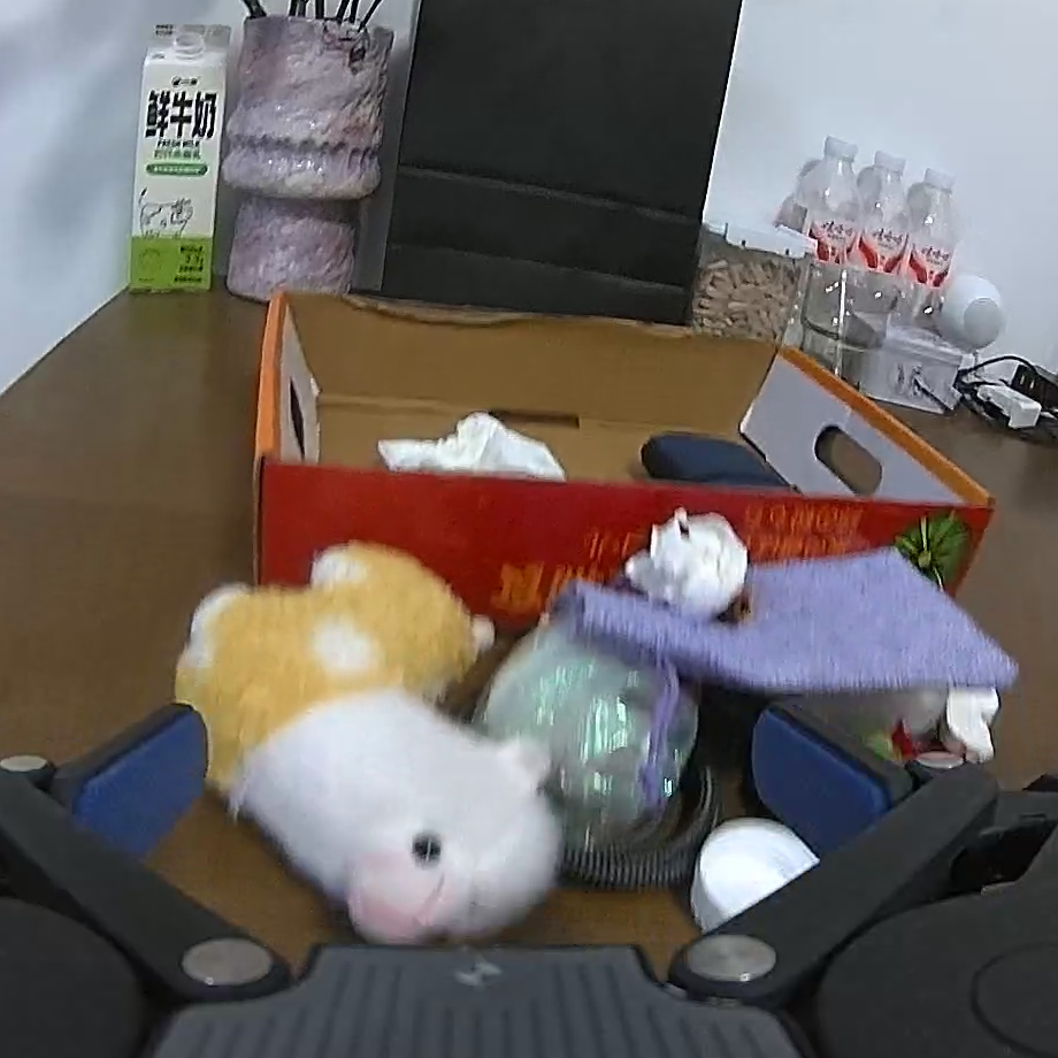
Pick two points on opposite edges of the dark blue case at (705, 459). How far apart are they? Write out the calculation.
True span ≈ 7.4 cm
Edge pixels: (641, 454), (772, 465)
Apparent span = √((772 - 641)² + (465 - 454)²) = 131 px
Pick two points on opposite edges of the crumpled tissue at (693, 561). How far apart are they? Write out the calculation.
True span ≈ 3.5 cm
Edge pixels: (648, 542), (745, 583)
Apparent span = √((745 - 648)² + (583 - 542)²) = 105 px
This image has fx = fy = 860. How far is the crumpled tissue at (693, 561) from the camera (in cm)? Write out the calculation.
Distance = focal length · true span / apparent span = 860 · 3.5 / 105 = 28.7 cm
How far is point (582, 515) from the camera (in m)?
0.31
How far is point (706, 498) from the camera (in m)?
0.31
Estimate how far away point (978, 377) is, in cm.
83.4
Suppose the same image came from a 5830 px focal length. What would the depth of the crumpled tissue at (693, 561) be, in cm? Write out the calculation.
Distance = focal length · true span / apparent span = 5830 · 3.5 / 105 = 194.3 cm
